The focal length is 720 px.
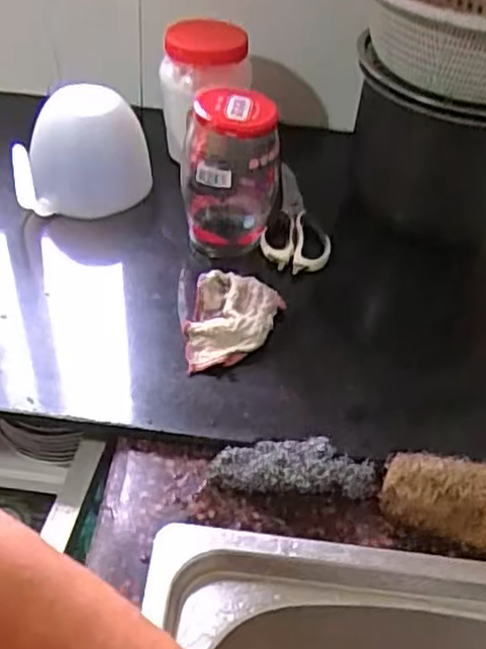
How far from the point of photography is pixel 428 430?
26.44 inches

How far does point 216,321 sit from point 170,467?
15.5 cm

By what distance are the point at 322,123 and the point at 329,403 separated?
0.599 m

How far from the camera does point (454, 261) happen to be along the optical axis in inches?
31.02

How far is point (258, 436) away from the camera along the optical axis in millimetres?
604

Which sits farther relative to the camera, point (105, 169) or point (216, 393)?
point (105, 169)

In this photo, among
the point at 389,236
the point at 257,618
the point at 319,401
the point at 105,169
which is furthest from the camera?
the point at 105,169

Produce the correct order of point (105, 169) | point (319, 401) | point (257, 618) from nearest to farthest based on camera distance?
1. point (257, 618)
2. point (319, 401)
3. point (105, 169)

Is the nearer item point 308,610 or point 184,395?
point 308,610

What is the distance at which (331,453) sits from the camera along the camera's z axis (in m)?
0.582

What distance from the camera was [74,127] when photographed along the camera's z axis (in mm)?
871

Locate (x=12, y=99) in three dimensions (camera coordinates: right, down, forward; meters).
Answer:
(-0.335, -0.325, 1.062)

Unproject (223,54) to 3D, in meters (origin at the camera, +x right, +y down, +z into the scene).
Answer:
(-0.023, -0.308, 0.848)

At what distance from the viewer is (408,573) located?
0.542 metres

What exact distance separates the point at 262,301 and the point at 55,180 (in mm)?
434

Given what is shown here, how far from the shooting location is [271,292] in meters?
0.706

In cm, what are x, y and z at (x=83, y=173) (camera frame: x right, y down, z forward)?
(-21.0, -19.7, 95.6)

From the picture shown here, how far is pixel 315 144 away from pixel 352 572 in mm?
637

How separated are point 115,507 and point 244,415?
13.4cm

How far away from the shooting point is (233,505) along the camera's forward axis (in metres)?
0.576

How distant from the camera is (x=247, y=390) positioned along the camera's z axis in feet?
2.096

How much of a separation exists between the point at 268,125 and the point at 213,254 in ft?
0.490

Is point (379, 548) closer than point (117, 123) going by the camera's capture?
Yes
